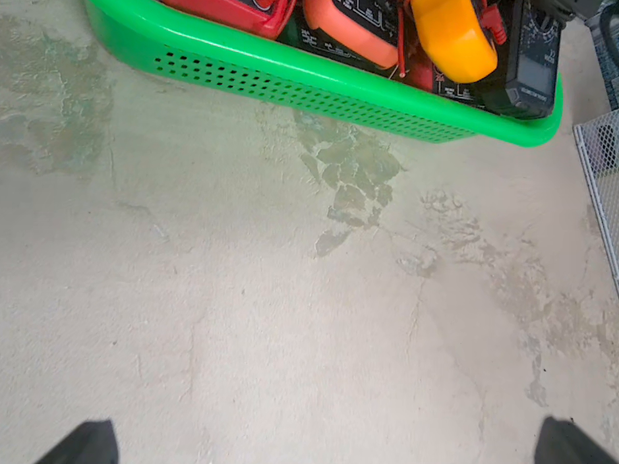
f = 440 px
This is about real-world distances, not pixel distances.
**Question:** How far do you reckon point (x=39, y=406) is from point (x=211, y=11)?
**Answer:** 19.1 cm

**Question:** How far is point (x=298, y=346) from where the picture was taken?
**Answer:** 28.8 cm

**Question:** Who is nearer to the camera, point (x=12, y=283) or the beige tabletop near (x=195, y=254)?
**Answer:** point (x=12, y=283)

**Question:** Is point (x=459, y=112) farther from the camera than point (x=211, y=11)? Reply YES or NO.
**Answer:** YES

